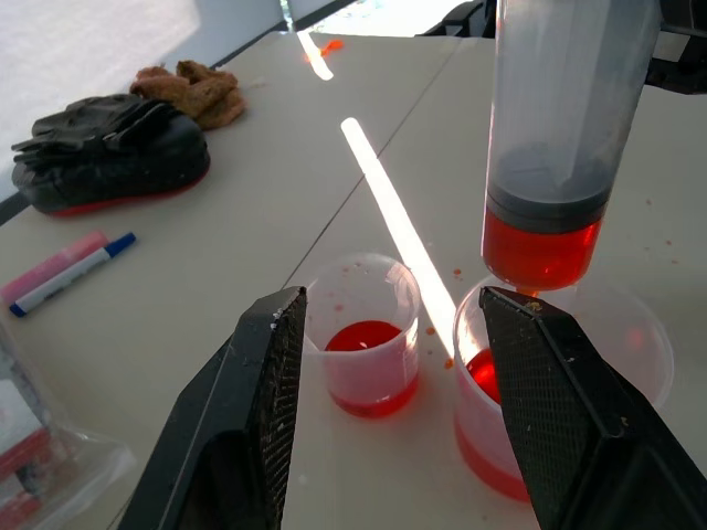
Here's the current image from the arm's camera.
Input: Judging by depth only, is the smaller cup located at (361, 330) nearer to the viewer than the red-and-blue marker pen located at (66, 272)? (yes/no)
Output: Yes
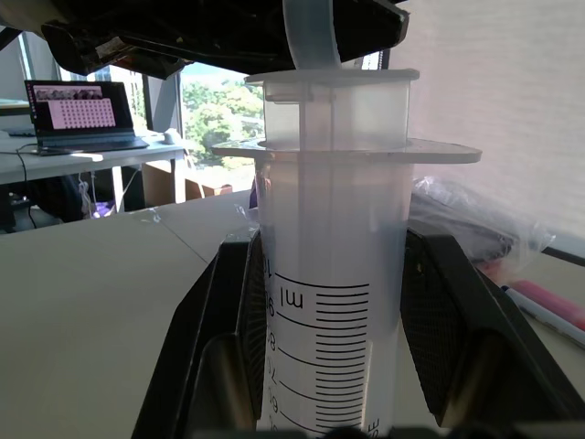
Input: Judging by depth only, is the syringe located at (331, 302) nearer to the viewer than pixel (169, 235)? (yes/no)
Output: Yes
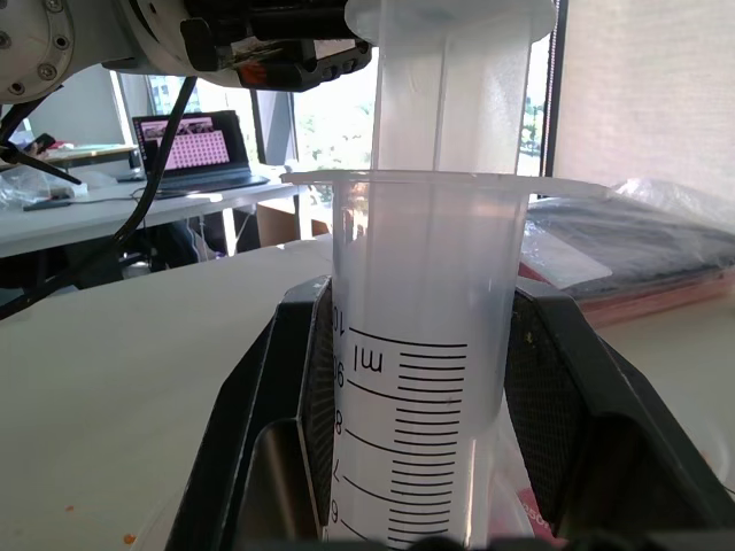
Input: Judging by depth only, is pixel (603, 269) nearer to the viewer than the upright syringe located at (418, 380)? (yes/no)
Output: No
